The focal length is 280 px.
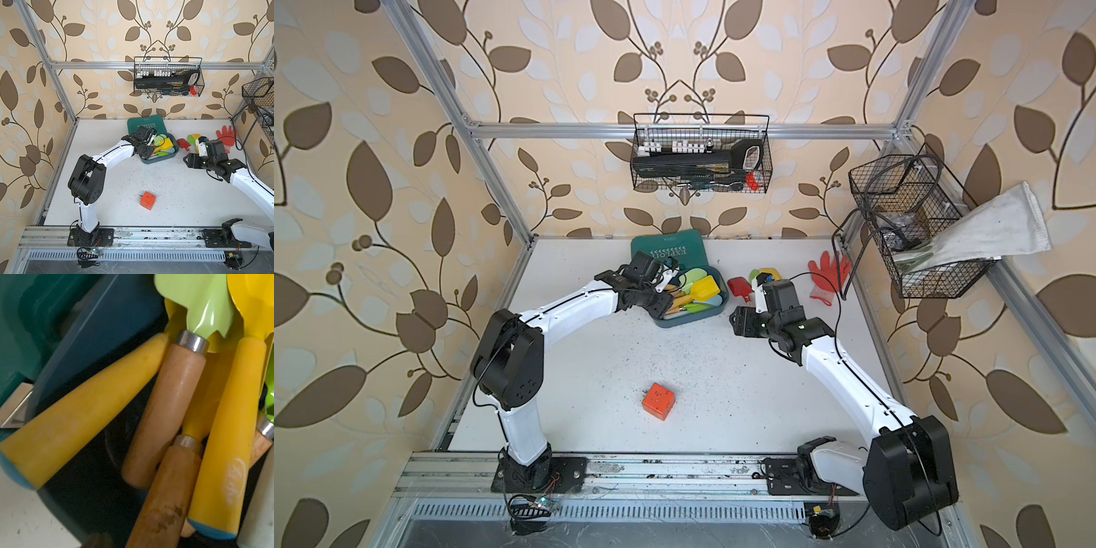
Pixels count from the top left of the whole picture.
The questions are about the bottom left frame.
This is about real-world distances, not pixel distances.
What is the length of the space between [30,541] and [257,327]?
21.5 cm

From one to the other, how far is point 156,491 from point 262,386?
0.08m

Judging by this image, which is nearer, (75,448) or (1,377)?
(75,448)

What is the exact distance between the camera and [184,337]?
0.493 ft

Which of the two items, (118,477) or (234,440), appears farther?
(118,477)

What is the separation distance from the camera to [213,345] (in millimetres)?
170

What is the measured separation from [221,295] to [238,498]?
0.11 m

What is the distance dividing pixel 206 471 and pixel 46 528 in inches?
5.76

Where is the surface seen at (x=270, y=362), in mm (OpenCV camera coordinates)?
(84, -29, 161)

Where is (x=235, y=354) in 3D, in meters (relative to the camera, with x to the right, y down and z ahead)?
(0.058, -0.031, 0.154)

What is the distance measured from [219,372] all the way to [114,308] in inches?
2.76

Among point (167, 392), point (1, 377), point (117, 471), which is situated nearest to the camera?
point (167, 392)

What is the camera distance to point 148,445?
0.16 m

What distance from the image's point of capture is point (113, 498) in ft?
0.60

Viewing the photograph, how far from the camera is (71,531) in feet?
0.49

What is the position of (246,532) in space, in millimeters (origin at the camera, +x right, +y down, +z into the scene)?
(57, 59, 139)

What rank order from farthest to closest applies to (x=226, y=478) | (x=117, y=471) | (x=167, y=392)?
(x=117, y=471) > (x=167, y=392) > (x=226, y=478)

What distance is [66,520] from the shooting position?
14.9 centimetres

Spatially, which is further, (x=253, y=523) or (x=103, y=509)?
(x=103, y=509)

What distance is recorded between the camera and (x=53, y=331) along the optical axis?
0.21m

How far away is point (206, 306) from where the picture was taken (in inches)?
5.88

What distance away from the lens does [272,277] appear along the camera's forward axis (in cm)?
15.4

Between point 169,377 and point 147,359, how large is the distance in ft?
0.06
